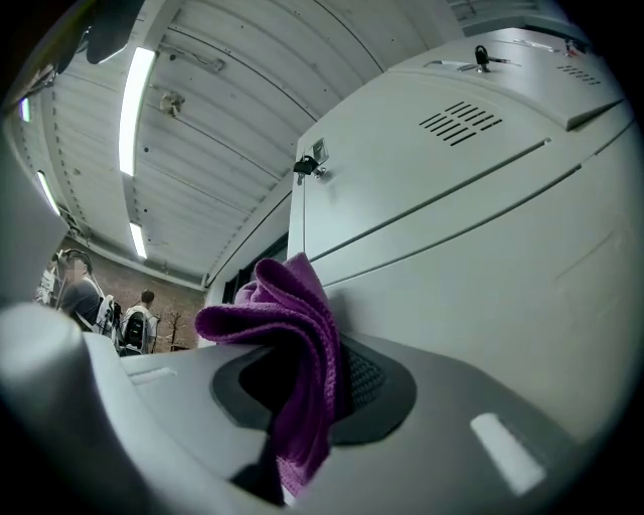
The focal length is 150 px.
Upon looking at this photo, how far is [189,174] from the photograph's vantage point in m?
1.352

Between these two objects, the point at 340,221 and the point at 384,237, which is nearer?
the point at 384,237

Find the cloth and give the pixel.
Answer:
(317, 347)

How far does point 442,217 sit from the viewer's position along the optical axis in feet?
0.277

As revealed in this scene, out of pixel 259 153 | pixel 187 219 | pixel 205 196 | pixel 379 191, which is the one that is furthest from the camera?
pixel 187 219

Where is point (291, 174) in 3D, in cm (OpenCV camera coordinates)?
(-31.8, -87.2, 154.2)

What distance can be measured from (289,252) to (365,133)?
0.660 feet

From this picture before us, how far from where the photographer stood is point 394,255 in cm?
10.0

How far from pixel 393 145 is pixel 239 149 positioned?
1731 millimetres

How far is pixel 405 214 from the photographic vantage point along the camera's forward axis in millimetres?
105

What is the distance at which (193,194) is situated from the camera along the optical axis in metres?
1.594

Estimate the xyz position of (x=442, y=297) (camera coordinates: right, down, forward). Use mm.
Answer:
(69, 25, 71)

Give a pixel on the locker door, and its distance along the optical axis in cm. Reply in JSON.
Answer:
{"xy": [413, 166], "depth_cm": 11.2}

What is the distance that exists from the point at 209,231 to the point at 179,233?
662mm

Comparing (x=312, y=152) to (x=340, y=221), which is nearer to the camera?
(x=340, y=221)

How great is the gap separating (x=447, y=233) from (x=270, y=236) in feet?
7.003

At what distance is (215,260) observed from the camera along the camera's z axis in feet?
9.820

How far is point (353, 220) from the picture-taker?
13.8 centimetres

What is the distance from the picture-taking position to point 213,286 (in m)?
3.136
